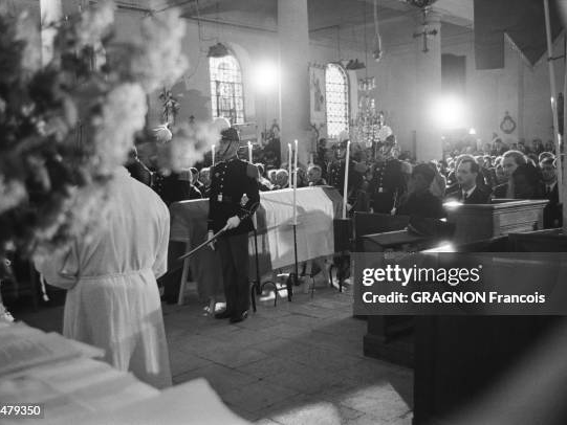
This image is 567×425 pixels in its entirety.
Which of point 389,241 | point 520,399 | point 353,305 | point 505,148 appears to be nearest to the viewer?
point 520,399

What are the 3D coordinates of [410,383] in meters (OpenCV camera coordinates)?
(0.89, 1.20, 4.20)

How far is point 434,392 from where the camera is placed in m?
3.52

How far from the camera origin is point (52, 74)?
104 centimetres

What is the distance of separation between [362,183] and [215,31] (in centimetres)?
1356

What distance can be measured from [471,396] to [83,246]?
2249 millimetres

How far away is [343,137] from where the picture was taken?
17398 mm

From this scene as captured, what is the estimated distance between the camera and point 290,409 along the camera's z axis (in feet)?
12.6

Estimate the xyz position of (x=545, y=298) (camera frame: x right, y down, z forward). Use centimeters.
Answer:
(138, 45, 316)

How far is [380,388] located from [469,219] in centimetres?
203

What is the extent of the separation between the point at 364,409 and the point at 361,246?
236 centimetres

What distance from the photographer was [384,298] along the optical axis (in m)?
4.91

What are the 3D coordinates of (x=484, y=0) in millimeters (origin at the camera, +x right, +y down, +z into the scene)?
(1772, -1869, 5291)

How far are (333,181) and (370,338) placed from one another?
759 centimetres

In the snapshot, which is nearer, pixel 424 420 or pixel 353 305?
pixel 424 420

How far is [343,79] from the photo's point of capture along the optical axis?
26324 mm

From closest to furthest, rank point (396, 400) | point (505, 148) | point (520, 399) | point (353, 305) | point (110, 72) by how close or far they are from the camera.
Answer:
point (110, 72)
point (520, 399)
point (396, 400)
point (353, 305)
point (505, 148)

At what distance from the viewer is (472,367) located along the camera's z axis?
11.1ft

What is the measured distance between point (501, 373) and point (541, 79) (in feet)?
74.6

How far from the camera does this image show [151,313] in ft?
9.50

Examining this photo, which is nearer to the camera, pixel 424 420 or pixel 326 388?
pixel 424 420

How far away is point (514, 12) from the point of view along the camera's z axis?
5357mm

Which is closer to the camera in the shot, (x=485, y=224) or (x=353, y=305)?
(x=485, y=224)
